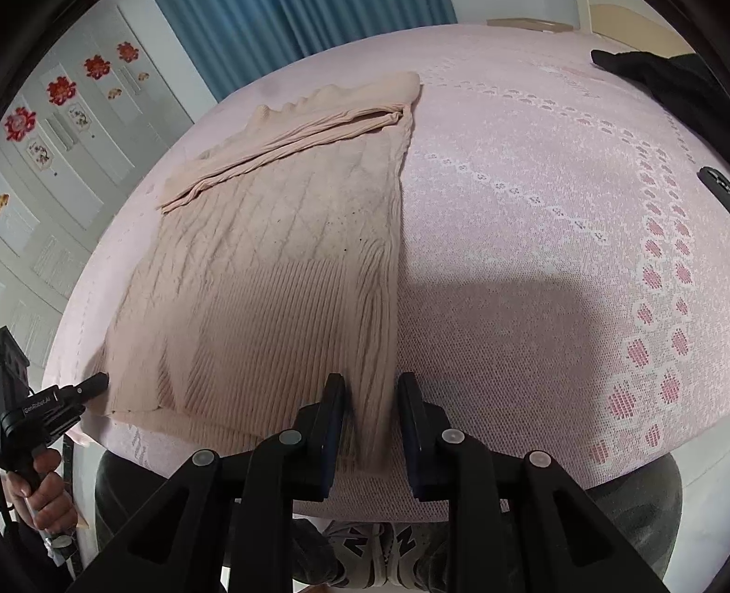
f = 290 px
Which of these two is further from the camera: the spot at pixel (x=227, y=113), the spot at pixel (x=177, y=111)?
spot at pixel (x=177, y=111)

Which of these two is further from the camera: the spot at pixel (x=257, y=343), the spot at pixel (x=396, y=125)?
spot at pixel (x=396, y=125)

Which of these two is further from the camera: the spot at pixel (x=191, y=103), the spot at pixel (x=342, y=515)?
spot at pixel (x=191, y=103)

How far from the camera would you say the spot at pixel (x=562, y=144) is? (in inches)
6.6

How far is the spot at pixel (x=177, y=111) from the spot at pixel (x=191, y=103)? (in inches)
5.4

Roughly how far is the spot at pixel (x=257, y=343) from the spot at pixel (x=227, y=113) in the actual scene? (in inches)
36.1

